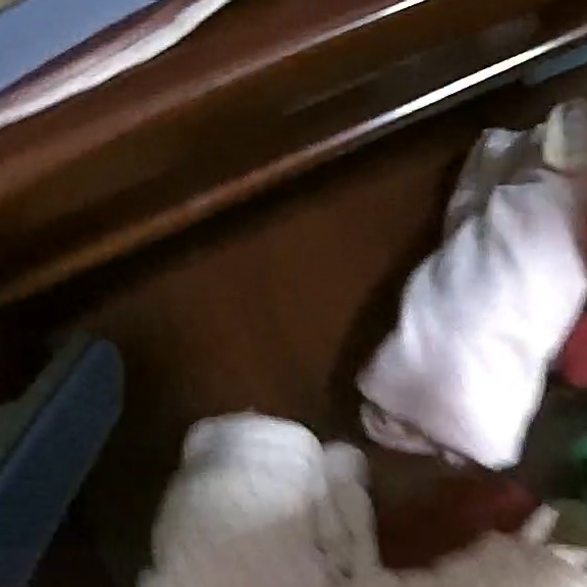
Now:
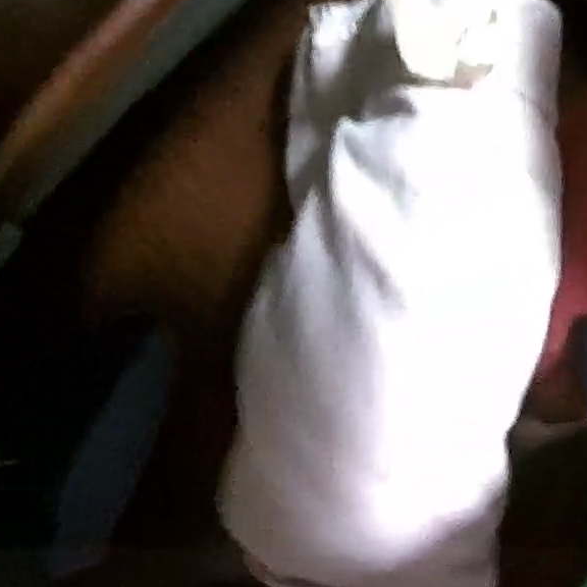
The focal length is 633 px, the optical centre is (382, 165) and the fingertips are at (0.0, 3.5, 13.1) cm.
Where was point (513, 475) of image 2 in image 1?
[548, 399]
